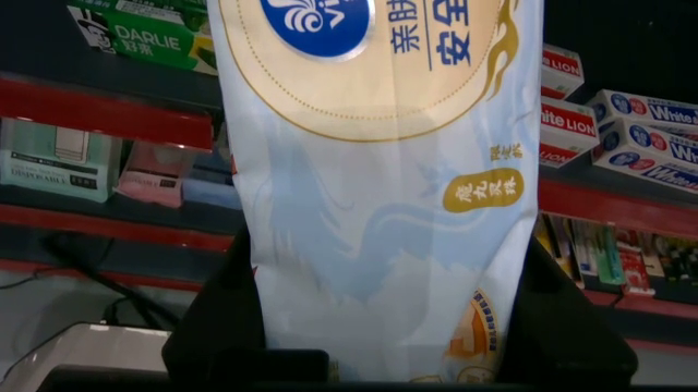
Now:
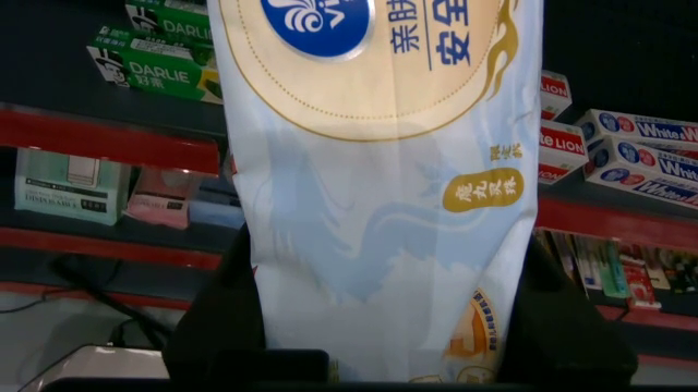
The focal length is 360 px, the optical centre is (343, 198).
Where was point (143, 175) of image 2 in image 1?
[135, 151]
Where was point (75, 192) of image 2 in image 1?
[64, 167]
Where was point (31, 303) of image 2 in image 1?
[22, 280]
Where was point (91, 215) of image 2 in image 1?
[80, 191]
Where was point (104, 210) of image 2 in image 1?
[94, 187]
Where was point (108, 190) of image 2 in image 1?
[98, 165]
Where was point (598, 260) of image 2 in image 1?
[595, 247]
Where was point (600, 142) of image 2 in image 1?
[611, 124]
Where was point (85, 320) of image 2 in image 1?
[78, 298]
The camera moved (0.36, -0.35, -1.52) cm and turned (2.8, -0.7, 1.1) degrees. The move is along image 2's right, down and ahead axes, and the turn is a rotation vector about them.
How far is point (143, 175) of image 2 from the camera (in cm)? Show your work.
In image 1: (135, 151)
Lens distortion: small
Corrected for the turn = (135, 151) rotated by (-2.8, 0.7, -1.1) degrees = (141, 173)
Shift in x = 141 - 143 = -2 px, too small to triangulate
Estimated depth: about 72.1 cm
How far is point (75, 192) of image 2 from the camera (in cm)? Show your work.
In image 1: (64, 167)
Lens distortion: small
Corrected for the turn = (64, 167) rotated by (-2.8, 0.7, -1.1) degrees = (71, 190)
Shift in x = 71 - 75 = -4 px, too small to triangulate
Estimated depth: about 67.5 cm
